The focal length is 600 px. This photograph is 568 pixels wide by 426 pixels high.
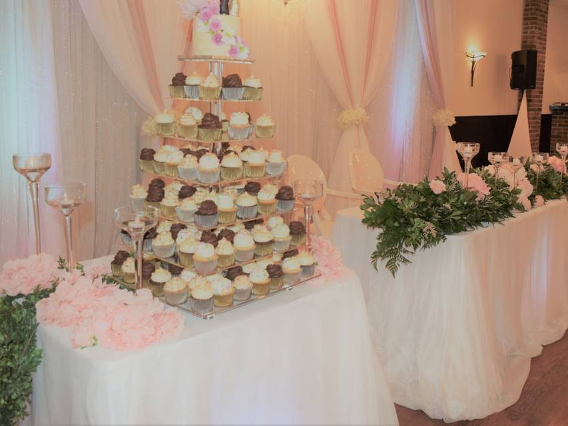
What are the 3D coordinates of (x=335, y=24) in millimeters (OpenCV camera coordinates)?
(473, -1740, 5544)

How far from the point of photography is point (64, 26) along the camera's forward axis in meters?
3.88

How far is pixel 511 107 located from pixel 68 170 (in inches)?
308

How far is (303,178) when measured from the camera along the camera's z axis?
433 centimetres

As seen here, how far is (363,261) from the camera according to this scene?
3258 millimetres

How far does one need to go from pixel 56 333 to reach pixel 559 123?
35.3 feet

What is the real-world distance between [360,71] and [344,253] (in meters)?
2.98

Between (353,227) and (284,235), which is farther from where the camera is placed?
(353,227)

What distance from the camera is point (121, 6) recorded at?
13.0ft

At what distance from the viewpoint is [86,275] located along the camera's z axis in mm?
2081

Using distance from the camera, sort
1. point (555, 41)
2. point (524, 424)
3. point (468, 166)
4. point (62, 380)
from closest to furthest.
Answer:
point (62, 380) → point (524, 424) → point (468, 166) → point (555, 41)

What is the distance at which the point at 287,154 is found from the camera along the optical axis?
551cm

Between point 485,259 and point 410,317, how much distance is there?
0.47 meters

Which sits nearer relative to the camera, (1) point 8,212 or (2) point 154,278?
(2) point 154,278

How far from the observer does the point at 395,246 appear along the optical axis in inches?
116

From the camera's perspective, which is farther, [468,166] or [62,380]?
[468,166]

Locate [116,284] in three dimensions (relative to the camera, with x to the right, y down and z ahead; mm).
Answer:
(-541, 231, 1952)

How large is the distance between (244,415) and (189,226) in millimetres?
606

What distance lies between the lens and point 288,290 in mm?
2047

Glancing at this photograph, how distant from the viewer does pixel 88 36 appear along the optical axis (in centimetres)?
402

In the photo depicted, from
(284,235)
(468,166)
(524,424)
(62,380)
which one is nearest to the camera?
(62,380)

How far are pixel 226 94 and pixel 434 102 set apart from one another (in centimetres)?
582

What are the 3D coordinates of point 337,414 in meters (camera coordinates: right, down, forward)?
(0.18, 0.68, 2.04)
